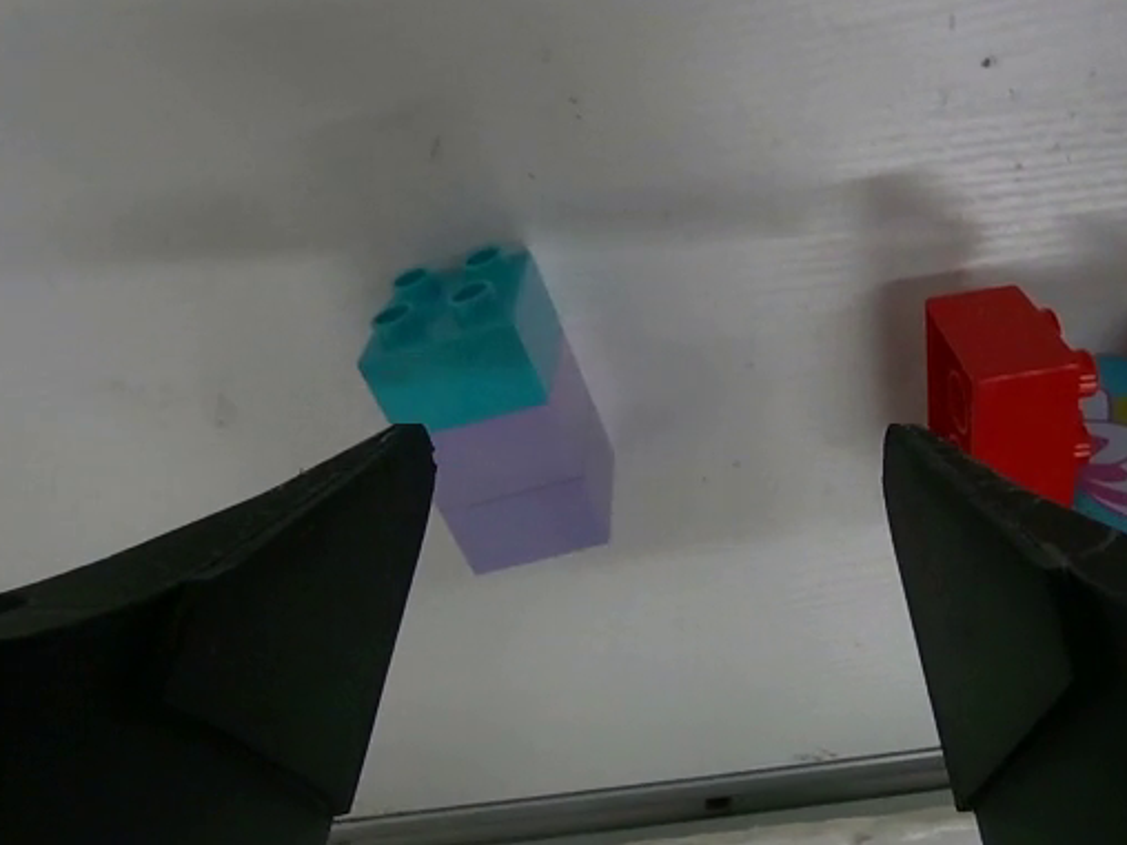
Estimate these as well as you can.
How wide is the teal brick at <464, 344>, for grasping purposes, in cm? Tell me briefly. In reality, the teal brick at <464, 344> is 4.1 centimeters wide.
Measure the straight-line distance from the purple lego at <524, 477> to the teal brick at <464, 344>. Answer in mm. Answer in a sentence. The distance of the purple lego at <524, 477> from the teal brick at <464, 344> is about 32 millimeters.
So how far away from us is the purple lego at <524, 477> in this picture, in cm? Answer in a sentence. The distance between the lens and the purple lego at <524, 477> is 17.8 centimeters.
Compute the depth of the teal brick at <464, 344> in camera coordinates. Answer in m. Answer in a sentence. The distance from the camera to the teal brick at <464, 344> is 0.163 meters.
